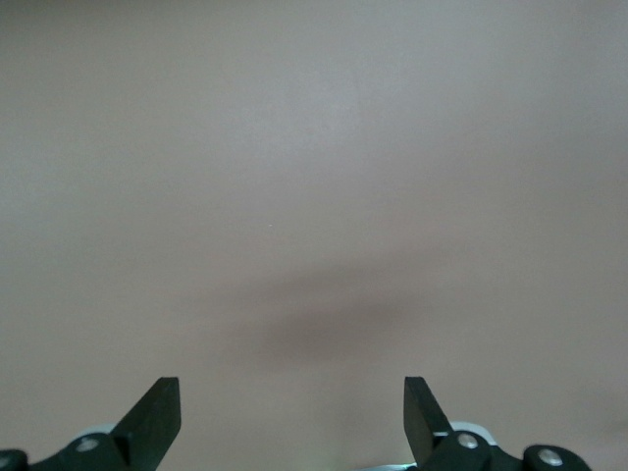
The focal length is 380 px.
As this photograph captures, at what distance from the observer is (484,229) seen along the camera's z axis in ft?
1.980

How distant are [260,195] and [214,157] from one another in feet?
0.303

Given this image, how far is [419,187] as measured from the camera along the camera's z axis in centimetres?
59.5

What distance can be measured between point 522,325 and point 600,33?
1.498ft

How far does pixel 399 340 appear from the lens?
635mm

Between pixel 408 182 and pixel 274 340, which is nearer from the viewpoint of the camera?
pixel 408 182

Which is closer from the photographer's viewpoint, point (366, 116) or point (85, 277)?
point (366, 116)

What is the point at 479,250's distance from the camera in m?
0.609

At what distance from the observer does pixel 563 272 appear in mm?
613

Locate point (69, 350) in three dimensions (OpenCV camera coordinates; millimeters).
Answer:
(-426, 191, 647)

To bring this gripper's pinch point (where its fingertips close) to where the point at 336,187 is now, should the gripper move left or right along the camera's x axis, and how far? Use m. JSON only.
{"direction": "right", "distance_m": 0.040}

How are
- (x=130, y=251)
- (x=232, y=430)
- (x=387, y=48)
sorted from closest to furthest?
(x=387, y=48) → (x=130, y=251) → (x=232, y=430)

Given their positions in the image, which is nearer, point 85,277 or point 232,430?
point 85,277

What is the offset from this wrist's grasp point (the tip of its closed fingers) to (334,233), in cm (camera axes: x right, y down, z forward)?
(3.8, -7.3, 44.4)

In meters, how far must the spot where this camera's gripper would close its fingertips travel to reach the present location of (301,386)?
0.522

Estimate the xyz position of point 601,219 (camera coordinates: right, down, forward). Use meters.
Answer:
(0.452, -0.033, 0.598)

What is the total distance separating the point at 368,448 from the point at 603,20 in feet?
2.537

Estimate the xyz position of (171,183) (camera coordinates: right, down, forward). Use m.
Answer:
(-0.230, -0.088, 0.599)

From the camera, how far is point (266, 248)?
614mm

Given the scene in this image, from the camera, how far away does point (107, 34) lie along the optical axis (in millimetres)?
564

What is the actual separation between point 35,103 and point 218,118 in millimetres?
284

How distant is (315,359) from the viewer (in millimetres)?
643

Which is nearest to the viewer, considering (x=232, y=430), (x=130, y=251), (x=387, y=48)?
(x=387, y=48)

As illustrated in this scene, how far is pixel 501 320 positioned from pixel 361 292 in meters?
0.239

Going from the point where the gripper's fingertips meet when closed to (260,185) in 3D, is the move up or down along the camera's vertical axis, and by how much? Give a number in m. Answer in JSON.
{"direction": "up", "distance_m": 0.147}

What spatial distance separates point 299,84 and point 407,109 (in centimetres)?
16.8

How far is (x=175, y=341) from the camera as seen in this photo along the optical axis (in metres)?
0.641
